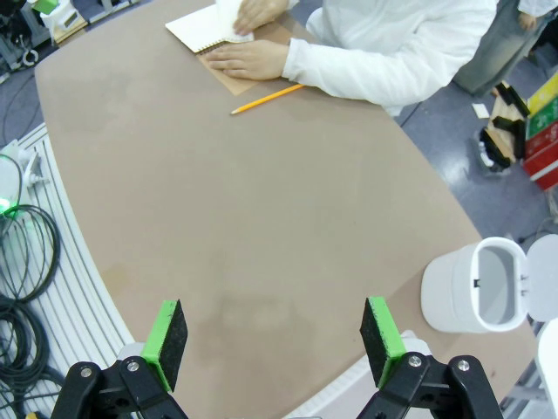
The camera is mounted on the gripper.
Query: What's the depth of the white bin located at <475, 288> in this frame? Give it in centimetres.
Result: about 35.3 centimetres
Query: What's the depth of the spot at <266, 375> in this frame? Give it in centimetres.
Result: about 42.2 centimetres
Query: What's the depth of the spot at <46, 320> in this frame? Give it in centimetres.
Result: about 52.3 centimetres
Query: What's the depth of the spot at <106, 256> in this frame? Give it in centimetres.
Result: about 44.8 centimetres
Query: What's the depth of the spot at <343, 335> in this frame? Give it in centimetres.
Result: about 45.0 centimetres
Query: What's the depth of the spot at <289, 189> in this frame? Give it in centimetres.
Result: about 51.1 centimetres
